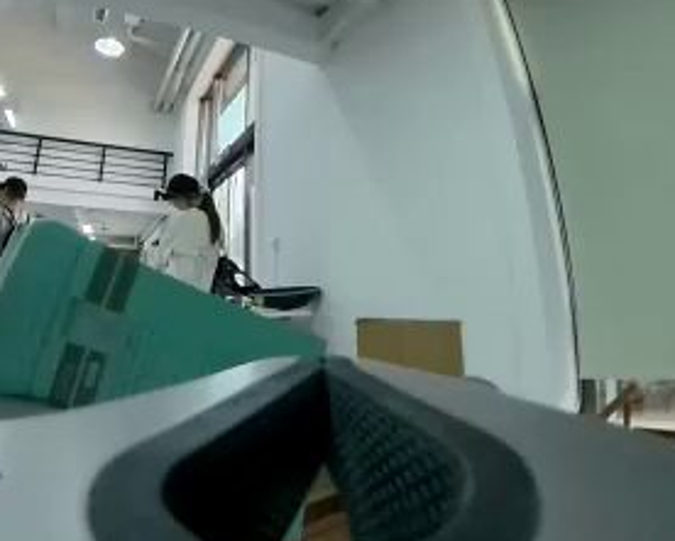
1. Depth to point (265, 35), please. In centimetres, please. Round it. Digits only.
175
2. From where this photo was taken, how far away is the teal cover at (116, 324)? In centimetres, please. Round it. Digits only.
17
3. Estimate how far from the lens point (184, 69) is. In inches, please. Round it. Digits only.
181
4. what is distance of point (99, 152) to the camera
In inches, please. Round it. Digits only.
181
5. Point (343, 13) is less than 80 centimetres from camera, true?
no
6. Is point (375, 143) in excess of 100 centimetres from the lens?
yes
